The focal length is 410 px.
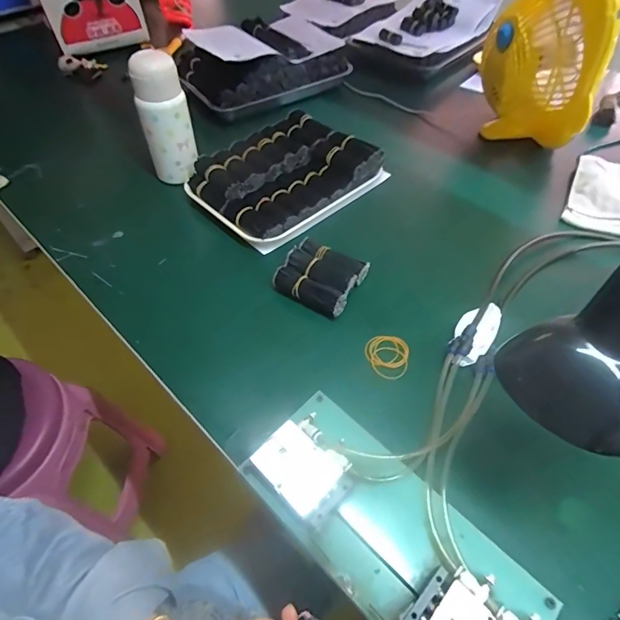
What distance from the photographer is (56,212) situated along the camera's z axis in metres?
0.661

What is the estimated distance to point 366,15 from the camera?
3.698 ft

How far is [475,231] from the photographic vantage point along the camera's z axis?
0.880m

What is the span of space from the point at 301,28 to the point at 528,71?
0.642m

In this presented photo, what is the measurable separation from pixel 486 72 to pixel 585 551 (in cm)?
76.6

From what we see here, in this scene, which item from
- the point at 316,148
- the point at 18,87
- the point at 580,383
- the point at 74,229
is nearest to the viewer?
the point at 580,383

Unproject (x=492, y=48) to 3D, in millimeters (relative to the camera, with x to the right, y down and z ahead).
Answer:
(325, -465, 727)

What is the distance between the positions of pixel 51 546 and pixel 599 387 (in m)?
0.481

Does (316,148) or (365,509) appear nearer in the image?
(365,509)

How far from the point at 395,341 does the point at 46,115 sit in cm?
119.6

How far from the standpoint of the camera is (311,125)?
76.2cm

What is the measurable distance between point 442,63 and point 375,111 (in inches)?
7.66

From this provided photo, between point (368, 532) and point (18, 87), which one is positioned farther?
point (18, 87)

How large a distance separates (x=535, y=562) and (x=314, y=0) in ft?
4.704

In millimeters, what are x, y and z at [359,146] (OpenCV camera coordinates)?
(89, -294, 734)

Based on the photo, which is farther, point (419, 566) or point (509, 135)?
point (509, 135)

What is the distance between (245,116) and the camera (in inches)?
34.58

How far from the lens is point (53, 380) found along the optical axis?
0.798 meters

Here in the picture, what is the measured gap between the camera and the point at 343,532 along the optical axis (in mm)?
367

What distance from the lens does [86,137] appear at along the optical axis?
1.189 m

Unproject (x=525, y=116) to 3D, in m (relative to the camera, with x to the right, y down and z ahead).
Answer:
(0.401, -0.360, 0.760)

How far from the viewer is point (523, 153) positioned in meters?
0.853

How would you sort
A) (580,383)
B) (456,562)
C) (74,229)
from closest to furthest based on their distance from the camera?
(580,383)
(456,562)
(74,229)
